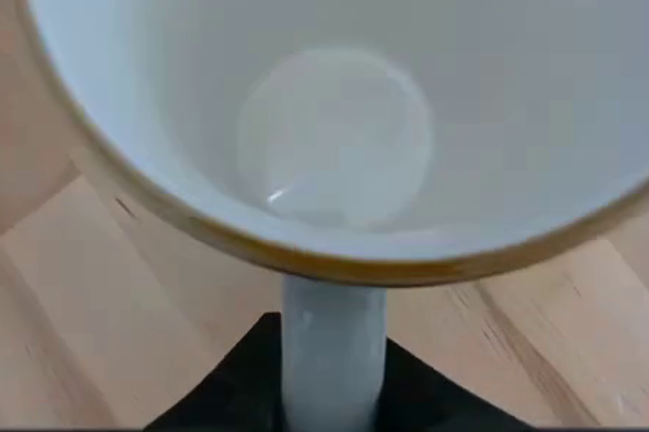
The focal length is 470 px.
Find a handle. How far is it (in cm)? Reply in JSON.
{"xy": [333, 346], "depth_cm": 7.3}
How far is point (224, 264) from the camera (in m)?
0.17
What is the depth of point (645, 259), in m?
0.17
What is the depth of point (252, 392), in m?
0.07
